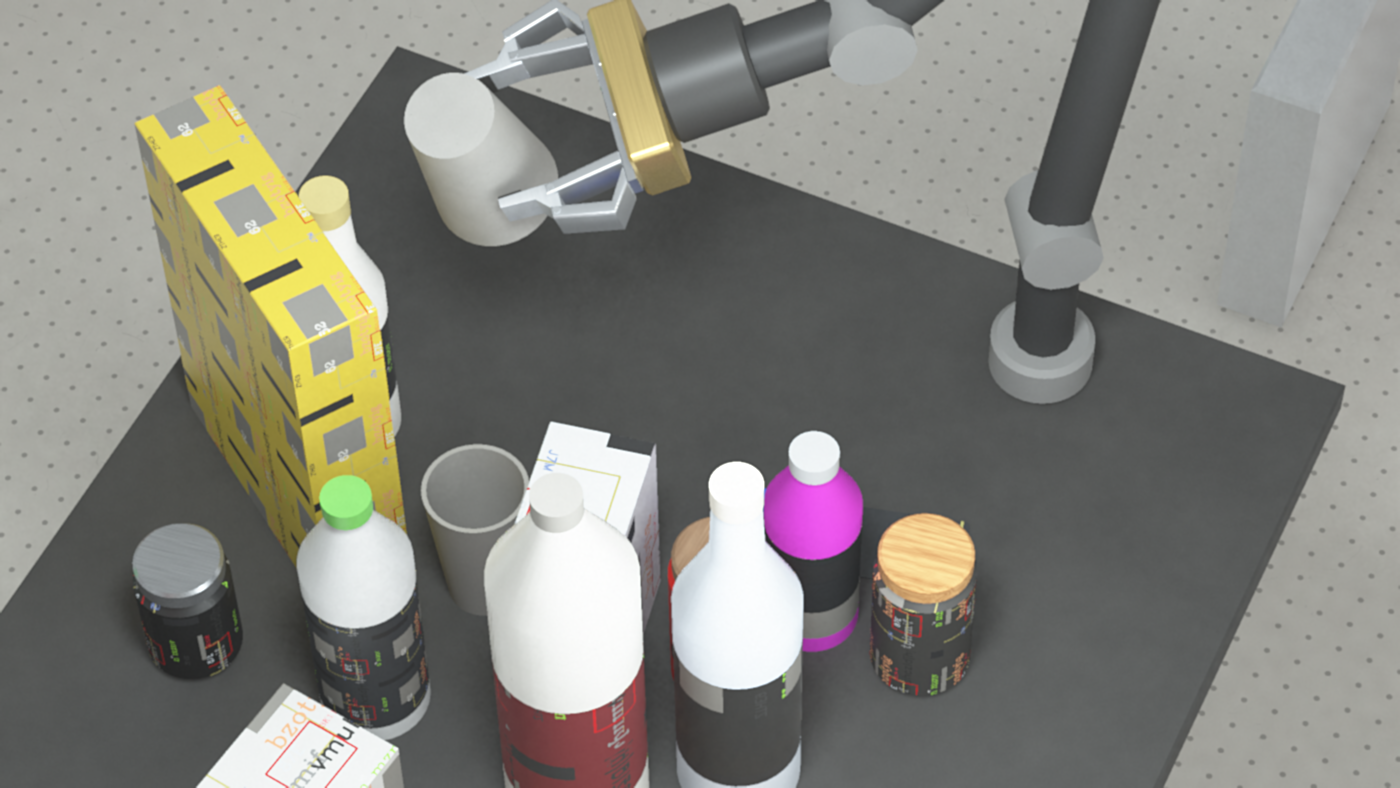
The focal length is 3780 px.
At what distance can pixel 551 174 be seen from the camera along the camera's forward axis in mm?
2286

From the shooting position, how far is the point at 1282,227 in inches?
141.66

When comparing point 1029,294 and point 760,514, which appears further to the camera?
point 1029,294

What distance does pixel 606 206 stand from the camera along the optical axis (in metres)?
2.209

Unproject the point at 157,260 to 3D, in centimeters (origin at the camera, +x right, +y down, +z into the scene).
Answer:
(-54.3, -13.4, 378.3)

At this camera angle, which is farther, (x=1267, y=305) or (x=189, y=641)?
(x=1267, y=305)

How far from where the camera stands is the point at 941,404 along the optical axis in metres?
2.494

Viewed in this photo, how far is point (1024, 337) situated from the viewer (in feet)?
8.086

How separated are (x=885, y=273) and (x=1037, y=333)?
148 mm

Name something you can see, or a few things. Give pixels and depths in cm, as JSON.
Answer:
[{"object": "cup", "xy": [471, 514], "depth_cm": 239.1}]

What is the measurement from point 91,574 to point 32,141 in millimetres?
1533

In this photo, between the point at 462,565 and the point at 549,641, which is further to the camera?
the point at 462,565

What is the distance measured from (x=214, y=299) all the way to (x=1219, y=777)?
141.8 cm

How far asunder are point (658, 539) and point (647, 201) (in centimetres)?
31.9

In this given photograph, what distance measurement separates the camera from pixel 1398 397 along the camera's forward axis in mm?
3664

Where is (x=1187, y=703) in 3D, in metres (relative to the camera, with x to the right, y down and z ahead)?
(0.303, 0.193, 2.354)

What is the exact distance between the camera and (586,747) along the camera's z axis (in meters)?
2.205

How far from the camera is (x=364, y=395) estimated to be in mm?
2236
